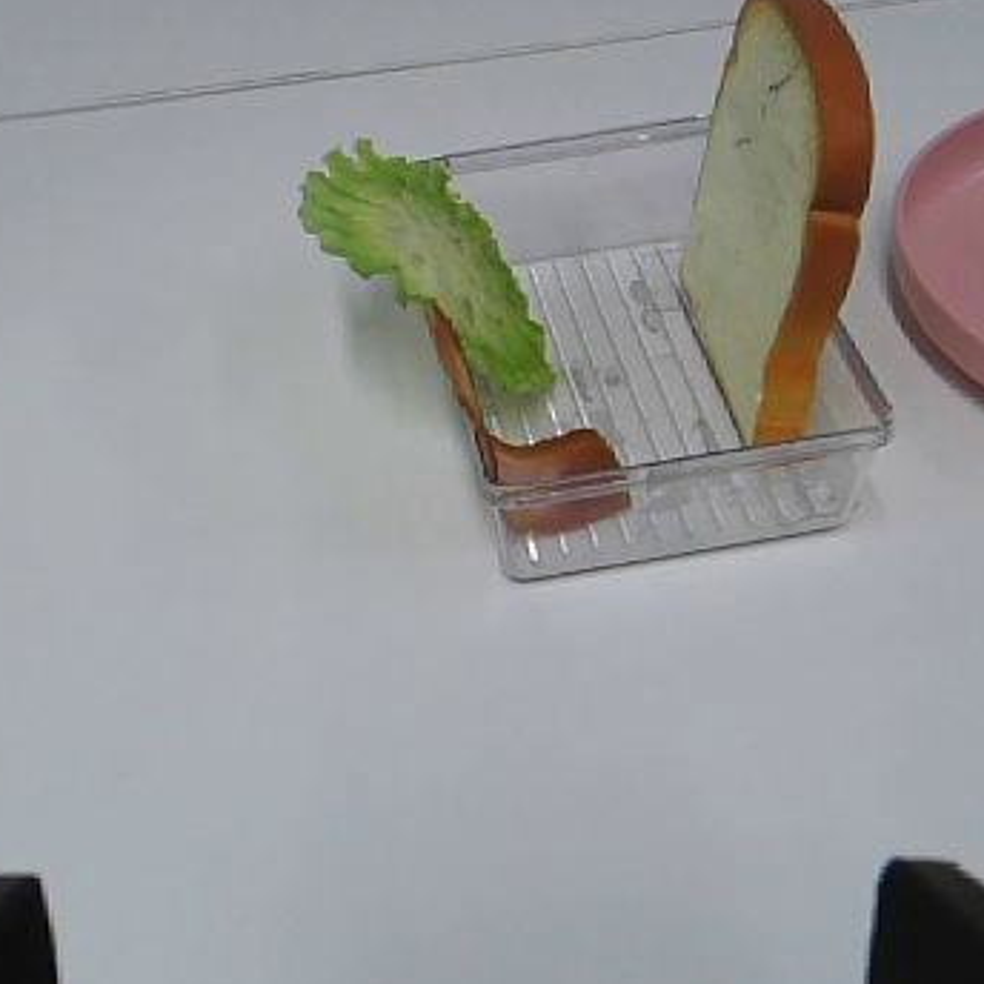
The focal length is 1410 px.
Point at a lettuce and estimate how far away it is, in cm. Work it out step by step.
Position in the image: (393, 215)
Endpoints: (327, 163), (541, 331)
Size in pixels = √((541 − 327)² + (331 − 163)²) = 272 px
Physical size ≈ 10.2 cm
Depth = focal length × physical size / size in pixels = 1410 × 10.2 / 272 = 52.9 cm
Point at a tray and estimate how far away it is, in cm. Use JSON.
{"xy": [590, 207], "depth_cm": 57.8}
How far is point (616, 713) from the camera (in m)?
0.44
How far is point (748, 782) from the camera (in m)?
0.42
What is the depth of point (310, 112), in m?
0.67
